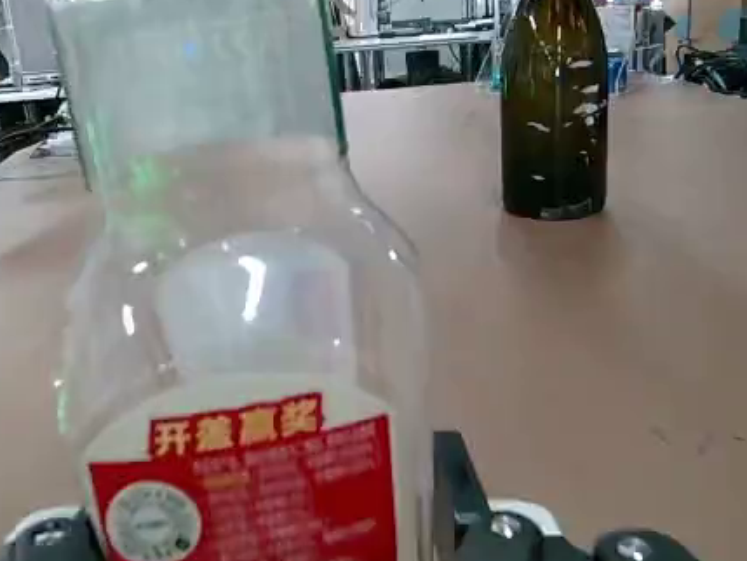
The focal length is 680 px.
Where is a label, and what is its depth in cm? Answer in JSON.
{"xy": [256, 514], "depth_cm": 9.1}
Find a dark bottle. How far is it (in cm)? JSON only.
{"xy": [554, 53], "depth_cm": 52.2}
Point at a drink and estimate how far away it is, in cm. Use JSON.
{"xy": [244, 427], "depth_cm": 8.8}
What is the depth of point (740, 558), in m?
0.206
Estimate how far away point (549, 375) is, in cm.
31.9
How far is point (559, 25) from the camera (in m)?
0.521
